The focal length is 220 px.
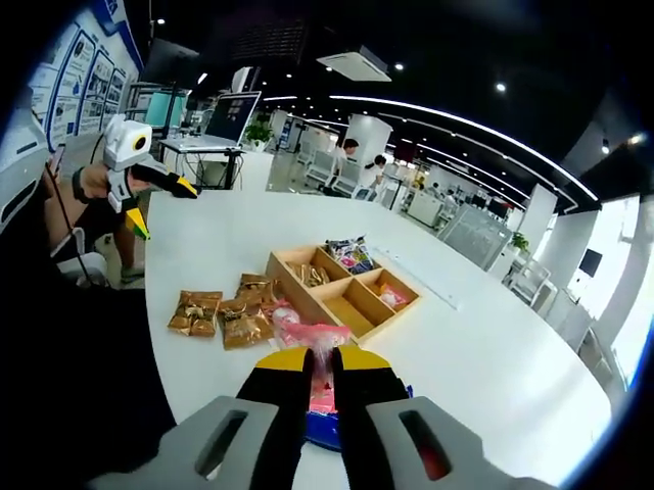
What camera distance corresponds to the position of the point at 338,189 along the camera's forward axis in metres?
3.395

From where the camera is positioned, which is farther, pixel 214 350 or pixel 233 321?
pixel 233 321

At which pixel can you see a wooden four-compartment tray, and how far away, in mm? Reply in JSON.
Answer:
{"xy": [308, 303], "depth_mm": 286}

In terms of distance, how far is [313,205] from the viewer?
0.821 metres

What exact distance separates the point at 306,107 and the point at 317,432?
253.66 inches

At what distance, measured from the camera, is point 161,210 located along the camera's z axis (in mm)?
432

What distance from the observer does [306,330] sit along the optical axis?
133mm

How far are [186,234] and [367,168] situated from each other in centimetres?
321.8

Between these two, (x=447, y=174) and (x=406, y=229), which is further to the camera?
(x=447, y=174)

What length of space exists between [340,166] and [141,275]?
10.533 ft

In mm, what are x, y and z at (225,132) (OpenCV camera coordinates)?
(-413, -496, 749)

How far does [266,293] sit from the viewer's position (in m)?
0.292

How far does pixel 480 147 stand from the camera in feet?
12.755

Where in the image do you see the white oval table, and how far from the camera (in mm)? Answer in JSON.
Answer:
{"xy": [492, 347], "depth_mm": 341}

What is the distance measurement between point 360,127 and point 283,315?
5756mm

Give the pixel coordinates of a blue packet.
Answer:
(327, 437)

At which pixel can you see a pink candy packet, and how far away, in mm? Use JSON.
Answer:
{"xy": [311, 337], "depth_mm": 127}

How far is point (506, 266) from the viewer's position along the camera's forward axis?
2.142m

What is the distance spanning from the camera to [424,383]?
0.241 meters

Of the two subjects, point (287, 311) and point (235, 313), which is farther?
point (287, 311)

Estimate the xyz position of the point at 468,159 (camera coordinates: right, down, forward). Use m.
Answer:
(4.168, -2.560, 4.736)
